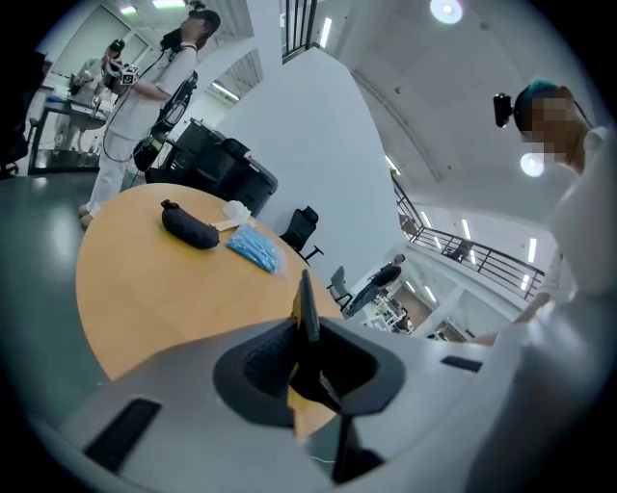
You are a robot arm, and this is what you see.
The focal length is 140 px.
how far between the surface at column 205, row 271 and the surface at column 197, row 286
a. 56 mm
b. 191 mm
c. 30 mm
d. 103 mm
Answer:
a
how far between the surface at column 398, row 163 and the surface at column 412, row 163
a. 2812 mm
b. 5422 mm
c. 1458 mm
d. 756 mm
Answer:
d
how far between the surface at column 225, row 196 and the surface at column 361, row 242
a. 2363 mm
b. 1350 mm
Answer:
a
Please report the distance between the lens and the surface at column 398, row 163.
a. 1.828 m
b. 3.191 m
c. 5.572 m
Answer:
c
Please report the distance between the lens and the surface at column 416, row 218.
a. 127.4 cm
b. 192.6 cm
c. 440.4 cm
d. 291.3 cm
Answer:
c
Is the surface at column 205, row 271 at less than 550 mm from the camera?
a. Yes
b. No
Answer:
a
